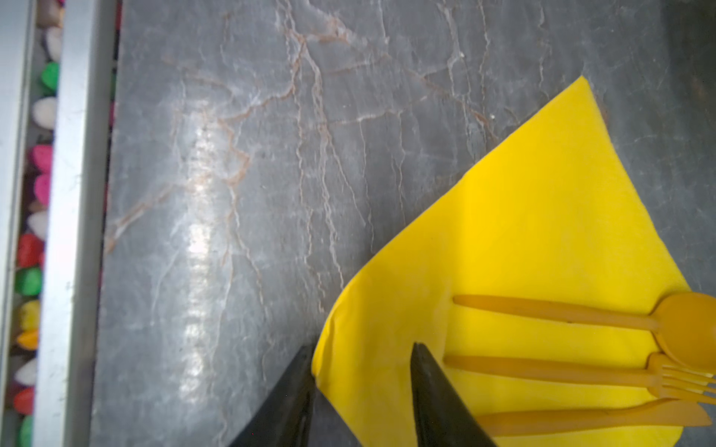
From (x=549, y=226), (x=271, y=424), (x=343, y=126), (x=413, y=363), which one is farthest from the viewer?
(x=549, y=226)

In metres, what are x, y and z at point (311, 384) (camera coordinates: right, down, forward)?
(-0.018, 0.057, 0.090)

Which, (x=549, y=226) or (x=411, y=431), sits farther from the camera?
(x=549, y=226)

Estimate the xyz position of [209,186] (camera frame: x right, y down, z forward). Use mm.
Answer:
(-60, -11, 99)

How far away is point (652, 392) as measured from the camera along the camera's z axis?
0.146 metres

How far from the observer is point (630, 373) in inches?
5.55

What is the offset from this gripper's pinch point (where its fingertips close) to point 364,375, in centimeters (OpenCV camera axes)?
(0.2, 1.3, 1.2)

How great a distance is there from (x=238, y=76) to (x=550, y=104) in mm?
163

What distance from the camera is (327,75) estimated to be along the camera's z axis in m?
0.113

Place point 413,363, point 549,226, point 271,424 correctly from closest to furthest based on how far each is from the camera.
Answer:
point 271,424, point 413,363, point 549,226

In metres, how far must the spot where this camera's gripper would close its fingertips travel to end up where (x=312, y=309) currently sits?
0.026

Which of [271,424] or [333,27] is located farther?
[333,27]

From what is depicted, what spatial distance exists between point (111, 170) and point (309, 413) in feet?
0.356

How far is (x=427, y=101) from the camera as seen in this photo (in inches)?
4.89

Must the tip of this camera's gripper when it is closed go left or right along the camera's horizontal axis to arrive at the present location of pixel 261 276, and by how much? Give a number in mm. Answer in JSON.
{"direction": "left", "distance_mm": 40}

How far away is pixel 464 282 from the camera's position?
12.1 cm

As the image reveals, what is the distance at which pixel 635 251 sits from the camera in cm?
15.1

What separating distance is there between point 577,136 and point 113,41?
22.5 centimetres

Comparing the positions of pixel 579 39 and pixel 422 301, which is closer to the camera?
pixel 422 301

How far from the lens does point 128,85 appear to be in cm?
9.4

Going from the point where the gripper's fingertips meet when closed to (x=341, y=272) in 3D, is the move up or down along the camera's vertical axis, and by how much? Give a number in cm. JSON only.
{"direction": "up", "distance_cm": 2.7}

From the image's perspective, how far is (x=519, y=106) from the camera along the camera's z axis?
0.138 metres

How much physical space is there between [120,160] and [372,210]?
9.7cm

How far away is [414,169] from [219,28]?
10.0 cm

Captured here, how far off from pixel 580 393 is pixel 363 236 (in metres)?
0.143

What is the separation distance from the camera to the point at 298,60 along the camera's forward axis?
0.110 metres

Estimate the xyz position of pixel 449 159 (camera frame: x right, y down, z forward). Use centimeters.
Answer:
(4.4, -2.6, 12.5)
